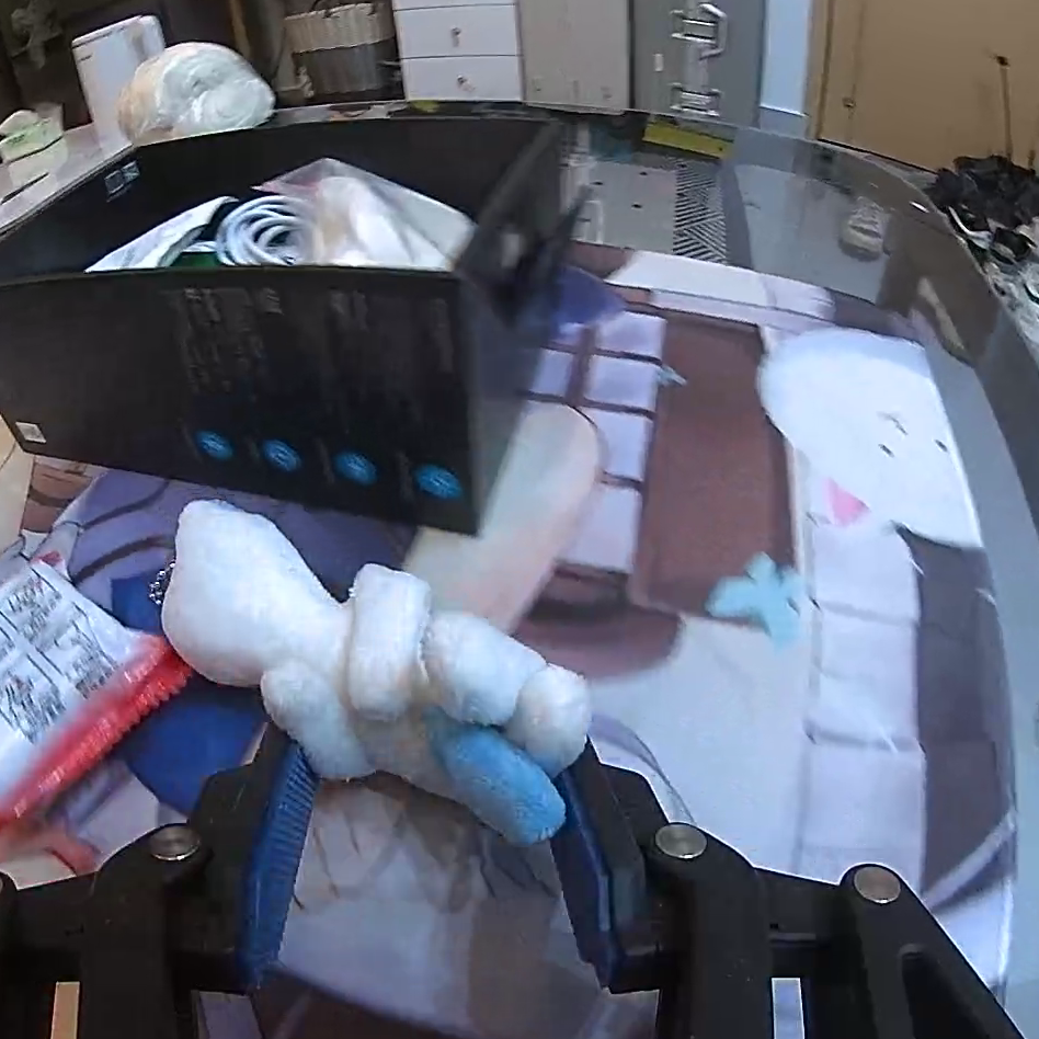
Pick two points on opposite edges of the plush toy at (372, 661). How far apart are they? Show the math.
Actual size: about 3.9 cm
Edges: (328, 777), (407, 574)
Apparent size = sqrt((407 - 328)^2 + (777 - 574)^2) = 218 px
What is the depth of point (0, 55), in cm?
175.2
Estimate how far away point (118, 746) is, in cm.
14.4
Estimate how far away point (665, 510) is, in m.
0.172
